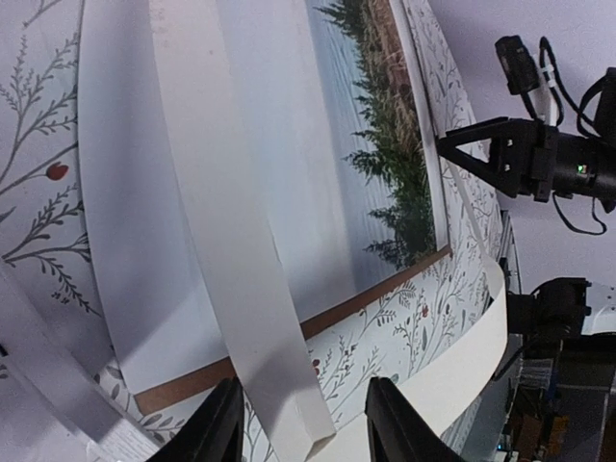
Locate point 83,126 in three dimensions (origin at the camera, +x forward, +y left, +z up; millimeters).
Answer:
(96, 80, 36)

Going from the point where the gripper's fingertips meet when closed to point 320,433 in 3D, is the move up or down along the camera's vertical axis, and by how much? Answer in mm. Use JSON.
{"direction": "down", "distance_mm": 23}

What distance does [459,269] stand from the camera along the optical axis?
0.335 m

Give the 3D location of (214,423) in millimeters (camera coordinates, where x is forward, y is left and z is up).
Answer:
(66, 21, -47)

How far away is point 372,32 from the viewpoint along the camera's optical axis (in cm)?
23.6

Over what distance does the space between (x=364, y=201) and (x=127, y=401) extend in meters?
0.172

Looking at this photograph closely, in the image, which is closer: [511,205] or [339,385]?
[339,385]

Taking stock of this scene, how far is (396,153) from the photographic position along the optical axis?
24.3 centimetres

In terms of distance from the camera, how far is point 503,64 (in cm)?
23.5

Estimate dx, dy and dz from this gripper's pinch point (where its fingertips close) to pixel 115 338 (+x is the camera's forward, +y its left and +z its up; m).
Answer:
(0.008, 0.070, 0.011)

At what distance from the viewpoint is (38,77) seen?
8.3 centimetres

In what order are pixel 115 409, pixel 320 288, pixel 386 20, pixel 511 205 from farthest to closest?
pixel 511 205 > pixel 386 20 > pixel 320 288 > pixel 115 409

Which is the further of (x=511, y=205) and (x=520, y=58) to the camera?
(x=511, y=205)

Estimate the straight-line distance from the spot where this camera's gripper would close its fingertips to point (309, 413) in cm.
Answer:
1.5

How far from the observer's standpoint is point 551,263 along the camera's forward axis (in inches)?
22.23

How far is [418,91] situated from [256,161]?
211 mm

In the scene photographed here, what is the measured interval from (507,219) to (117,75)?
63.9 cm

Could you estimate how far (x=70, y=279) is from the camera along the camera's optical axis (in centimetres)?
9.2

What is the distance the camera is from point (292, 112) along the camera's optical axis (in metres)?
0.168

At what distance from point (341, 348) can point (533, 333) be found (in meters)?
0.366

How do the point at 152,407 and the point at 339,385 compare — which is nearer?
the point at 152,407

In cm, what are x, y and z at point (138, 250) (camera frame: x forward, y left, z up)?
(11.1, 6.2, -0.9)

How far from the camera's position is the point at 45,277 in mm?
86

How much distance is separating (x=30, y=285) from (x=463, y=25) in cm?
53.7

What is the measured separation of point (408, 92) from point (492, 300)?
1.146ft

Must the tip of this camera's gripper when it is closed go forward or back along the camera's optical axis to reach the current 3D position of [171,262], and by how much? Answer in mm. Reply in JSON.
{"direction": "forward", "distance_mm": 26}

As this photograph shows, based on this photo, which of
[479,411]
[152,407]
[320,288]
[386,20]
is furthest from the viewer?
[479,411]
